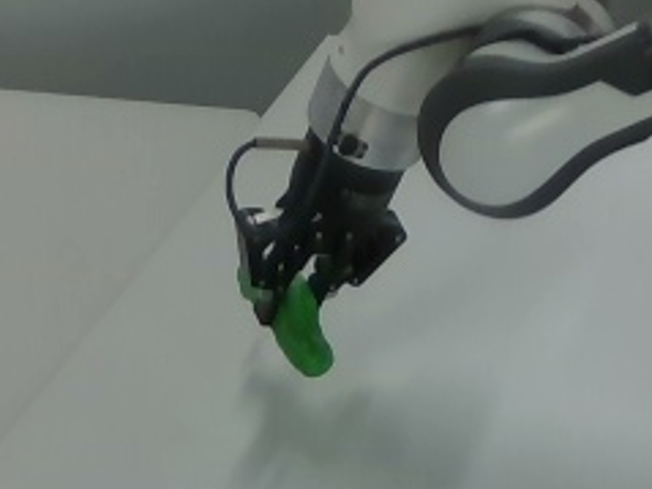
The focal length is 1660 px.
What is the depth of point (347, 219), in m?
1.17
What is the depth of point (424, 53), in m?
1.06
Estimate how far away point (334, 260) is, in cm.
124.0
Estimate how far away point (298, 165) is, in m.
1.18
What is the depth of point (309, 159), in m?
1.16
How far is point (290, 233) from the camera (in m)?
1.21
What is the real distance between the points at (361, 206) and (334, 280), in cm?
10.2
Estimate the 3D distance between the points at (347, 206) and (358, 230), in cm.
6.3
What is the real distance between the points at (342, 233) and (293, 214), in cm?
4.6
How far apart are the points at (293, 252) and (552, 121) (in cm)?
30.0
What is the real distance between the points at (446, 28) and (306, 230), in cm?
20.4
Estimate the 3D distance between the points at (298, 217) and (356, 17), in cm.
16.2
